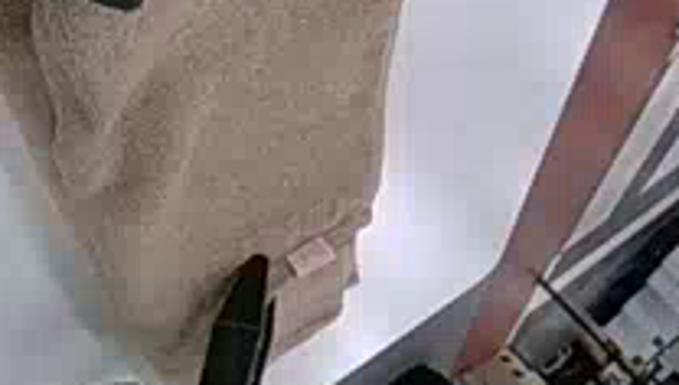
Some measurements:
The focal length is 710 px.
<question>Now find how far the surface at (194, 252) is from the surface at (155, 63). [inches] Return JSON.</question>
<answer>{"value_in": 5.9}</answer>
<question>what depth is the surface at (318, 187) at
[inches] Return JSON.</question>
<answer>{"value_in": 16.8}</answer>
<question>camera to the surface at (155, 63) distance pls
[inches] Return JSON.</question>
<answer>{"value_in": 10.7}</answer>
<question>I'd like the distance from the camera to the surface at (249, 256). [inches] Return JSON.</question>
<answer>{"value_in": 17.5}</answer>
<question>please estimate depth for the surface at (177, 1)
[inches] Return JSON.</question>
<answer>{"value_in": 9.8}</answer>
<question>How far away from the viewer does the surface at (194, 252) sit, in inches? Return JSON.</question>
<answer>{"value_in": 15.6}</answer>
